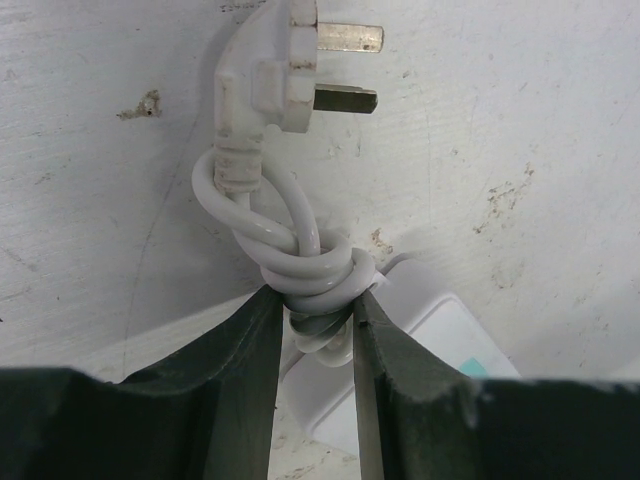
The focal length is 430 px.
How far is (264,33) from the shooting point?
10.2cm

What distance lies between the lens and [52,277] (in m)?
0.124

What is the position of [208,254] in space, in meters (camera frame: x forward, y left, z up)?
(0.142, 0.036, -0.005)

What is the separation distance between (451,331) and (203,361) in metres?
0.113

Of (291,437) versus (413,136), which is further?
(291,437)

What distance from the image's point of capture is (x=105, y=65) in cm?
10.6

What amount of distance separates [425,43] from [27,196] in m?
0.124

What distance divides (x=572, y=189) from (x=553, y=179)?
0.74 inches

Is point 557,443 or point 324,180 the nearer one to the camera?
point 557,443

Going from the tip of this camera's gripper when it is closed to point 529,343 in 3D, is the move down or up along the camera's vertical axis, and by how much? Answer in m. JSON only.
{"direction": "down", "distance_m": 0.047}

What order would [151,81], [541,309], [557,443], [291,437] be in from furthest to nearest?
[541,309]
[291,437]
[151,81]
[557,443]

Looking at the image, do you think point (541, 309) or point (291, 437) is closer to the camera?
point (291, 437)

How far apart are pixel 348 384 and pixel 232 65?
11.3 cm

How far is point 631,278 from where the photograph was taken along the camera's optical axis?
290 millimetres

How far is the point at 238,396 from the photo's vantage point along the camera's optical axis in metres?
0.078

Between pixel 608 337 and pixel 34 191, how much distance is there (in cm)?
37.0

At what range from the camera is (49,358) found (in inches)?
5.31

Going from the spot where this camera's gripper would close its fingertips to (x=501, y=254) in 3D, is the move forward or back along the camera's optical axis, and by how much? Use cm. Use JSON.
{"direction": "forward", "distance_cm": 6.2}

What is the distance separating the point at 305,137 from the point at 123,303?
7.8 cm

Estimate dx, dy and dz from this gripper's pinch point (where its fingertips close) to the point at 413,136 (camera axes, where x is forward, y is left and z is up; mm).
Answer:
(6, -35, 56)

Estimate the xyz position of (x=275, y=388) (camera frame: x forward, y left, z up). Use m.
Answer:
(0.125, 0.013, -0.043)

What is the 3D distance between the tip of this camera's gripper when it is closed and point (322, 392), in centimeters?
3.9

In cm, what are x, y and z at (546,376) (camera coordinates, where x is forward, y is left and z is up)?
(30.3, -16.3, -9.8)

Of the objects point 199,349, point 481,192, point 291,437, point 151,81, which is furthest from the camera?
point 291,437

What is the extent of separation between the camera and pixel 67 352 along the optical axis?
137mm

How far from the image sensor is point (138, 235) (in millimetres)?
129

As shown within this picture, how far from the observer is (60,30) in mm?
99
